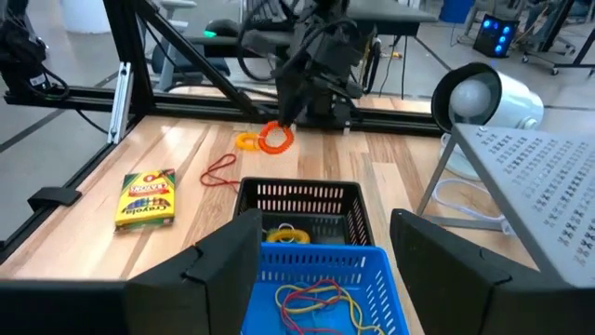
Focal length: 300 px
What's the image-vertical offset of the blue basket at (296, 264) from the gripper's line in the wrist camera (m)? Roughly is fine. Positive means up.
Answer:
-0.16
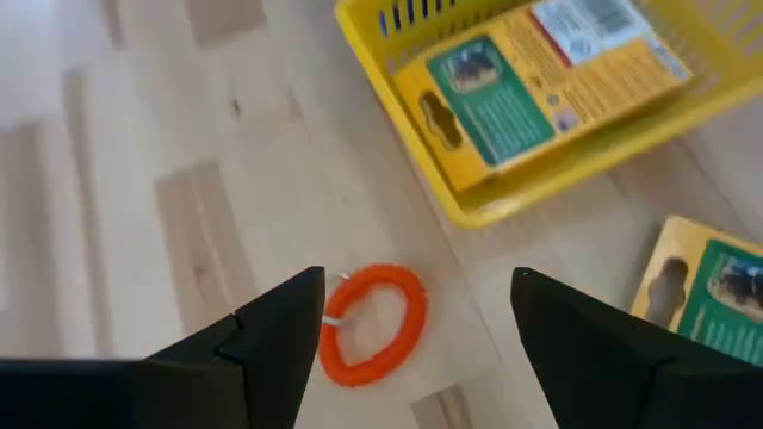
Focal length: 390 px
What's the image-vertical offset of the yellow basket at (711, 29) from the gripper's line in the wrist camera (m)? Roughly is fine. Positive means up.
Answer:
+0.07
